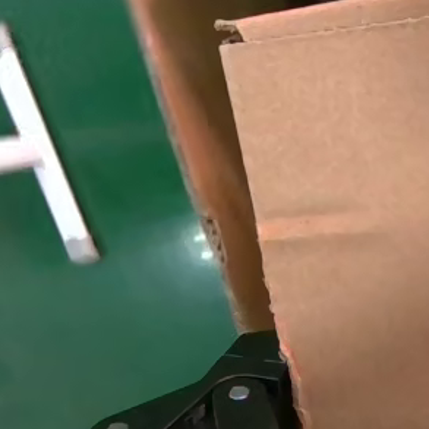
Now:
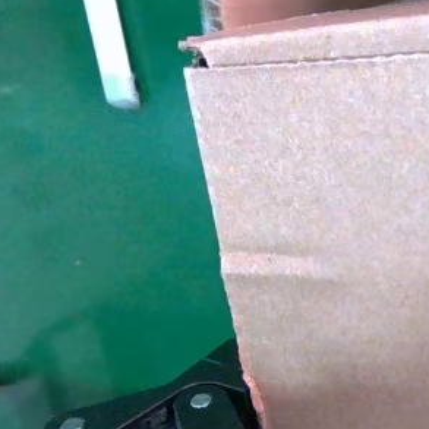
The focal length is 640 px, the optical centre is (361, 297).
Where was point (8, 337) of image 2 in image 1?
out of view
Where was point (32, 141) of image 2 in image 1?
[6, 309]
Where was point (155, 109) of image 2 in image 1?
[114, 259]
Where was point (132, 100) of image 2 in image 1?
[92, 255]
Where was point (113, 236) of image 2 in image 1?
[90, 374]
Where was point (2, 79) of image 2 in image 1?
out of view
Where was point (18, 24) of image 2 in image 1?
out of view
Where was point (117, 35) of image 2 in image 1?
[68, 207]
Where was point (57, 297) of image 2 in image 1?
out of view
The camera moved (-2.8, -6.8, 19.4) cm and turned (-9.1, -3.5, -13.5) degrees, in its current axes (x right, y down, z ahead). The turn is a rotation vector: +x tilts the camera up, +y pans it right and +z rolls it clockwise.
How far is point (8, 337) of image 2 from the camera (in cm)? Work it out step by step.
In image 1: out of view, so can't triangulate
Depth ≈ 149.2 cm
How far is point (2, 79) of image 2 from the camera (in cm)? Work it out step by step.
In image 1: out of view, so can't triangulate
Depth ≈ 110.7 cm
